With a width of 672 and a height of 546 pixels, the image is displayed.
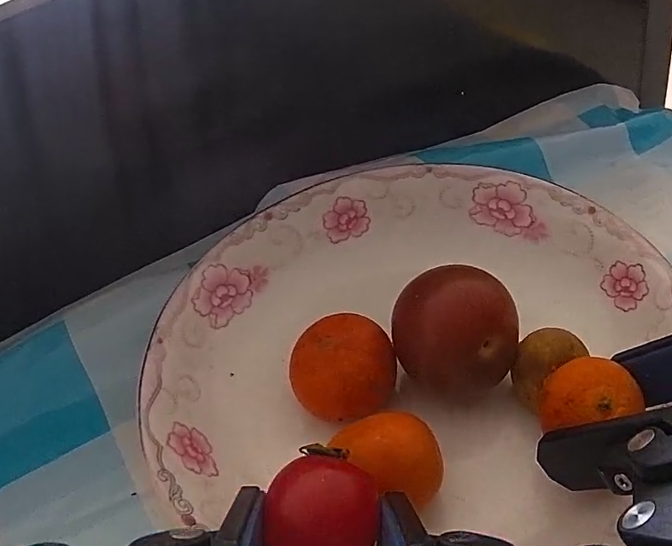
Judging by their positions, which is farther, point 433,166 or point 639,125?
point 639,125

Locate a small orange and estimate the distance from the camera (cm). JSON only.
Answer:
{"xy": [588, 392], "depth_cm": 16.1}

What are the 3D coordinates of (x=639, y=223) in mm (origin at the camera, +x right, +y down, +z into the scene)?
(137, -26, 264)

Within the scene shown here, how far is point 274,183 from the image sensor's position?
27.8cm

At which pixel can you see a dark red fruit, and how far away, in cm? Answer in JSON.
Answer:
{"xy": [454, 327], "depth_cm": 18.5}

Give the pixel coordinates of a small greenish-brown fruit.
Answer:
[546,357]

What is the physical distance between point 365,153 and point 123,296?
0.415 feet

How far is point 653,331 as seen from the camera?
0.632ft

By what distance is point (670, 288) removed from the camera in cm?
19.1

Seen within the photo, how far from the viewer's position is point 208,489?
174 millimetres

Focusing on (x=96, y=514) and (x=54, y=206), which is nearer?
(x=96, y=514)

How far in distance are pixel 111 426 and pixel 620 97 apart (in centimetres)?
32.8

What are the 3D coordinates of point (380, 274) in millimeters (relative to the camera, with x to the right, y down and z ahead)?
(17, 0, 246)

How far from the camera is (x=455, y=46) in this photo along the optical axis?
0.282m

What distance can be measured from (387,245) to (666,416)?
0.478 ft

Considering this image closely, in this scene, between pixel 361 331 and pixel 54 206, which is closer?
pixel 361 331

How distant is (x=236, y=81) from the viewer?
23.9 cm

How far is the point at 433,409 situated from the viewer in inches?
7.92

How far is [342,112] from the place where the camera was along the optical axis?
274 mm

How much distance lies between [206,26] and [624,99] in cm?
25.7

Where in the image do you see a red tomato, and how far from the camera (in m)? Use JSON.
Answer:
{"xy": [320, 523], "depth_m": 0.131}
